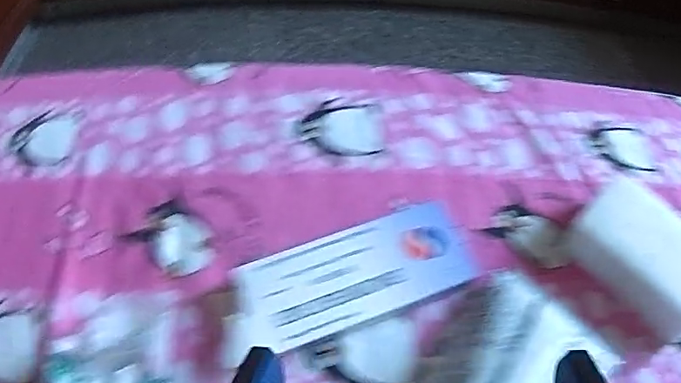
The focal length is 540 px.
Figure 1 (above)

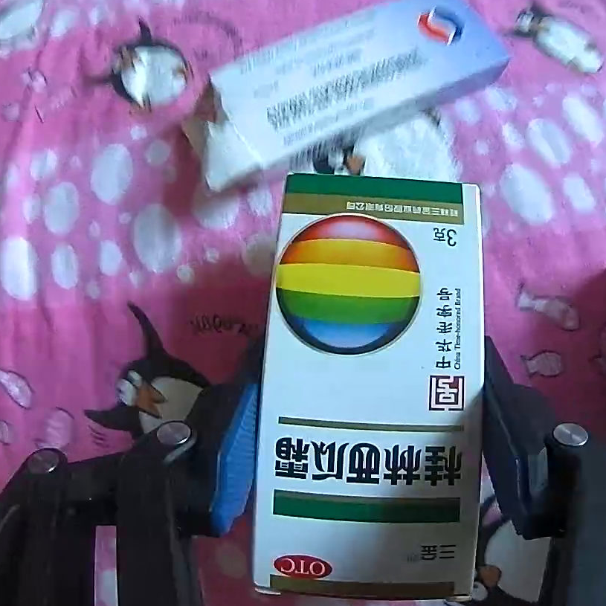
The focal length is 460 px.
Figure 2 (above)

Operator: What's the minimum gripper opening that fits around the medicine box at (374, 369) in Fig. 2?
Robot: 1.9 inches.
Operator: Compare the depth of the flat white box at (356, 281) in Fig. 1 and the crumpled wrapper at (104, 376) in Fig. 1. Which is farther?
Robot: The flat white box.
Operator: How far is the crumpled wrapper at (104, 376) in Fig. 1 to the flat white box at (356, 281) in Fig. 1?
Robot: 4.7 inches.
